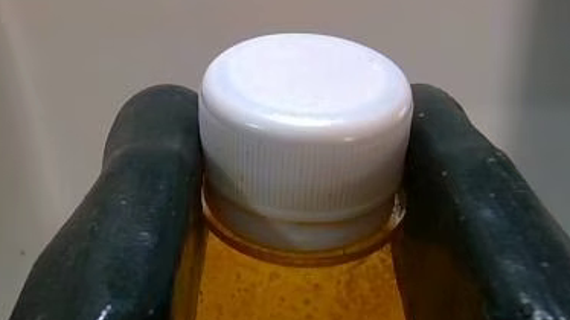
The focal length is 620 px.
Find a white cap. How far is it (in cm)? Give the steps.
Location: (305, 112)
Edge pixels: (200, 128), (409, 128)
Size in pixels = 409 - 200 = 209 px
Real size ~ 2.6 cm
Distance = focal length * real size / size in pixels = 620 * 2.6 / 209 = 7.7 cm
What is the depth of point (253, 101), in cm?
7.6
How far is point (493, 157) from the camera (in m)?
0.074
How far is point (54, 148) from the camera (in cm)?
30.8
